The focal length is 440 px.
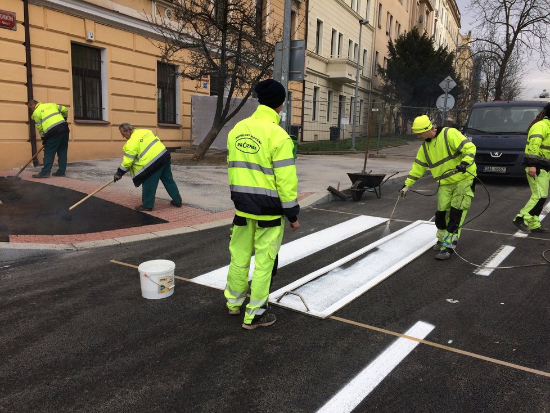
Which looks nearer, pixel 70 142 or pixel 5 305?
pixel 5 305

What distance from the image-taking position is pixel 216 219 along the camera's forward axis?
7602 millimetres

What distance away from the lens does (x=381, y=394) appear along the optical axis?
272cm

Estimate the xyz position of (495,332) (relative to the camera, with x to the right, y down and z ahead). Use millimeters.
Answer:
(1787, 1020, 3562)

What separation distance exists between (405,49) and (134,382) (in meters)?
35.4

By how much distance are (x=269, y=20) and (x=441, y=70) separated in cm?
1812

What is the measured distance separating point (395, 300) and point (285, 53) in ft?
23.1

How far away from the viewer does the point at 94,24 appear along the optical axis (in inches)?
498

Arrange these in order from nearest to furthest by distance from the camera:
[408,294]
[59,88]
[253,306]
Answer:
[253,306] < [408,294] < [59,88]

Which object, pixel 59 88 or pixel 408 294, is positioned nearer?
pixel 408 294

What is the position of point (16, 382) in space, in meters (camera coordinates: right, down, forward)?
(-1.64, 1.12, 2.79)

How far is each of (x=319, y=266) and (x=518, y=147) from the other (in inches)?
334

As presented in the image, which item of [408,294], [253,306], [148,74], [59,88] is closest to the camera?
[253,306]

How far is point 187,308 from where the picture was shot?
156 inches

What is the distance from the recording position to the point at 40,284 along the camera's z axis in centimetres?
451

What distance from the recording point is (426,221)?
773cm

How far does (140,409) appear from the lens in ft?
8.33

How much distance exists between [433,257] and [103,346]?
13.3ft

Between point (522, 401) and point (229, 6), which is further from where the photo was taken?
point (229, 6)

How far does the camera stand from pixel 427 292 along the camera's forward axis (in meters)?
4.42

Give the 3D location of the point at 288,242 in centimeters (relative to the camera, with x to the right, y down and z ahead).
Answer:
(20, 52, 634)

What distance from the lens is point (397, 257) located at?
5602mm

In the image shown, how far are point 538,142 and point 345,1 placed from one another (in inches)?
1047
